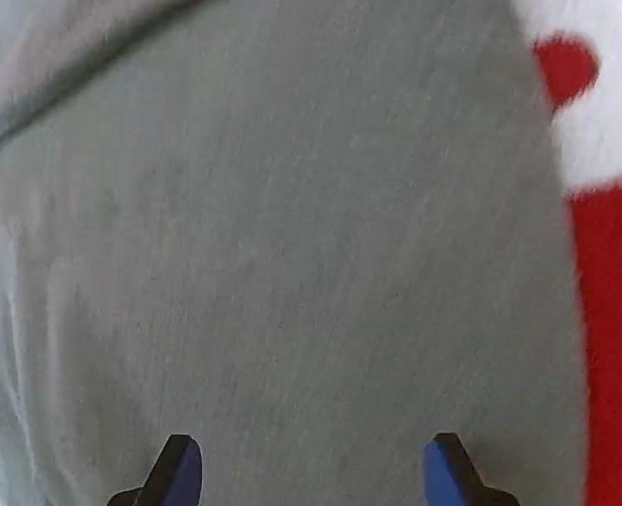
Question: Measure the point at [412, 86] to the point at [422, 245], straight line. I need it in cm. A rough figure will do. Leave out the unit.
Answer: 4

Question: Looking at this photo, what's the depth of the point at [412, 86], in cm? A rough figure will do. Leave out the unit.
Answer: 12

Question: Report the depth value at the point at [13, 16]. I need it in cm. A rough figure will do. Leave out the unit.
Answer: 25

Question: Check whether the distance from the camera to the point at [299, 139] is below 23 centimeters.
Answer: yes

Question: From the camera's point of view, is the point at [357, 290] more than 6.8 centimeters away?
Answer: yes

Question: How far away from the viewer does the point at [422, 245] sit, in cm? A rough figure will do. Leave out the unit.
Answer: 12

